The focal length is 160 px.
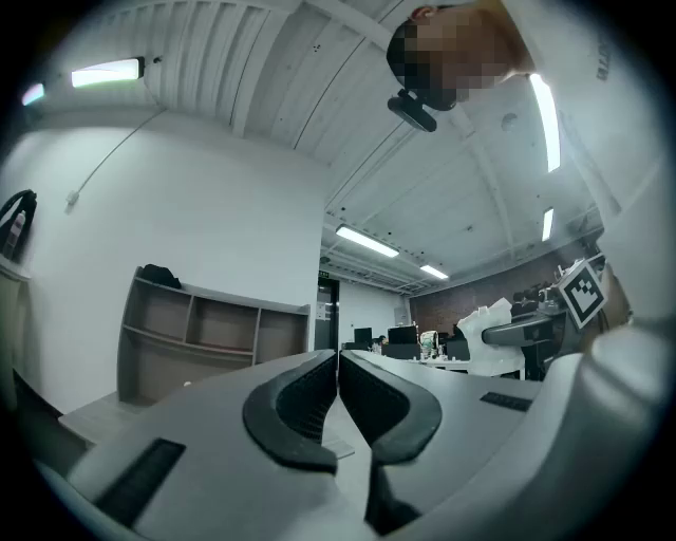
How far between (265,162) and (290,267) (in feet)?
3.279

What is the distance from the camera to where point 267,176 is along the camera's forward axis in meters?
1.129

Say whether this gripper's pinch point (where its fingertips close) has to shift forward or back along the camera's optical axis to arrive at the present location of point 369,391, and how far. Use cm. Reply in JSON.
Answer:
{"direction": "back", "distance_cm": 4.1}

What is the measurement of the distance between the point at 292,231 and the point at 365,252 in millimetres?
2488

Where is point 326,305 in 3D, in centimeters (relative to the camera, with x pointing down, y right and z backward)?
(98.2, -30.0, -423.2)

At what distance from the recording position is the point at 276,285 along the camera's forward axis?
912 mm

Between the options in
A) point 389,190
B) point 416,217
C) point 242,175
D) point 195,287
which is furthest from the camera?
point 416,217

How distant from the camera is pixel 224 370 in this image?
1.991 ft

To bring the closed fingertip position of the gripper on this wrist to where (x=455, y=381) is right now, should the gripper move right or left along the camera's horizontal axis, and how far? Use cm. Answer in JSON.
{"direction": "right", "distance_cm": 4.0}

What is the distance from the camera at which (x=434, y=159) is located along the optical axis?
1445mm

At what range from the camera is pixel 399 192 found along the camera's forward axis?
196.8 cm

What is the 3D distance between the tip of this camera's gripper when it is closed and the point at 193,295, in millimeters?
780

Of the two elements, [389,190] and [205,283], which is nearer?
[205,283]

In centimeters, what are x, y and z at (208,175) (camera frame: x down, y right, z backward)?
(-67.0, -92.2, -84.9)

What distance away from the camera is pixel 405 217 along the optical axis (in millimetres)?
2401

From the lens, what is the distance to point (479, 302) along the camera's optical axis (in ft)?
12.308

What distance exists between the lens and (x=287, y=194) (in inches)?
46.60

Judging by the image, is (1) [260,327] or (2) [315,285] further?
(2) [315,285]

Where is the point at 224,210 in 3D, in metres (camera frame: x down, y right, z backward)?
(-0.379, -0.729, -0.862)

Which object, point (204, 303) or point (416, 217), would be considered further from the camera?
point (416, 217)

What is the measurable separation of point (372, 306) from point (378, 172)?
3.909 meters

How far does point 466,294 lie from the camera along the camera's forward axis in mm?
4125

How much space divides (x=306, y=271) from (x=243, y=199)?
0.679m

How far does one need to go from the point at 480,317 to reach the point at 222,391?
1.065ft

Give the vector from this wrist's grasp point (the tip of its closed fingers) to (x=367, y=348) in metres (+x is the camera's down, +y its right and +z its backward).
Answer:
(1.595, 0.601, -2.997)

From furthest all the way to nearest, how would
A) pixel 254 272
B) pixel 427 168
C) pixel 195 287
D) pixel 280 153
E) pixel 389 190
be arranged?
pixel 389 190 → pixel 427 168 → pixel 280 153 → pixel 254 272 → pixel 195 287

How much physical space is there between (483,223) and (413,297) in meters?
3.764
